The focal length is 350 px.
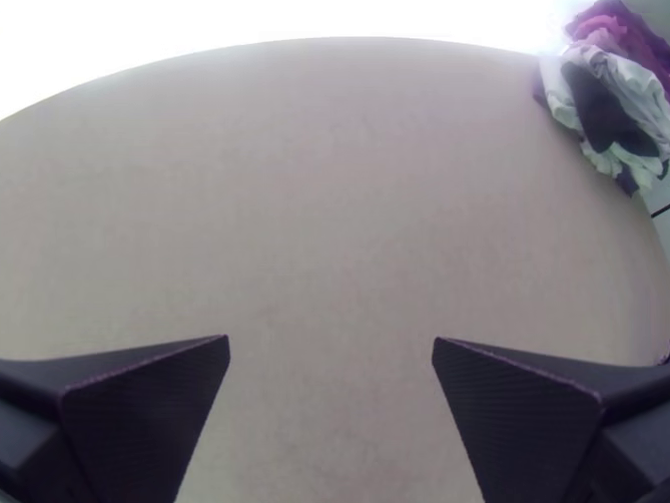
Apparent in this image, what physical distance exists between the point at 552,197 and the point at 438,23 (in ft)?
1.185

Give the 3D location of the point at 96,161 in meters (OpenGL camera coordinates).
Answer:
(-0.220, 0.084, -0.256)

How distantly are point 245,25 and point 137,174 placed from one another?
0.853 ft

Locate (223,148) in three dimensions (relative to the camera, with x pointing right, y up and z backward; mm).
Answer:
(-101, 94, -293)

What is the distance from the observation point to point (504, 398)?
0.069 metres

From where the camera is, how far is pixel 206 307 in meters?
0.242

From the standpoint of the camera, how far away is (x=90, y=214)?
0.239 metres

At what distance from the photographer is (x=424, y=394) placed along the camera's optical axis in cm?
26.0

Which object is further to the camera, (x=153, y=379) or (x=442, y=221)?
(x=442, y=221)

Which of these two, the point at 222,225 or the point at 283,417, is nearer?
the point at 283,417

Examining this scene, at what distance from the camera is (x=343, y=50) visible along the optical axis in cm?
38.8

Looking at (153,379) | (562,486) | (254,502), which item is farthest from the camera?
(254,502)

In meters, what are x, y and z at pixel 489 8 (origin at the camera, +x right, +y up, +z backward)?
(0.355, 0.558, -0.588)

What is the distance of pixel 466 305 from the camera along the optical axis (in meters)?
0.300

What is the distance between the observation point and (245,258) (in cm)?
26.4

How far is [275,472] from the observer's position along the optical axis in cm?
21.1

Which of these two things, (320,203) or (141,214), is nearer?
(141,214)

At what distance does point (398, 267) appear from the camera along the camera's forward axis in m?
0.295

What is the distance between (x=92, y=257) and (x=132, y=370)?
0.762 feet

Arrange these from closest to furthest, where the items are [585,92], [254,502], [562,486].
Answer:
[562,486]
[254,502]
[585,92]

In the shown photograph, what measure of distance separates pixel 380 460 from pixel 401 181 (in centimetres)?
25.2

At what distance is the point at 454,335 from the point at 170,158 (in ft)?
0.973

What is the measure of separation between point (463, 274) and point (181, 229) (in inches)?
9.94
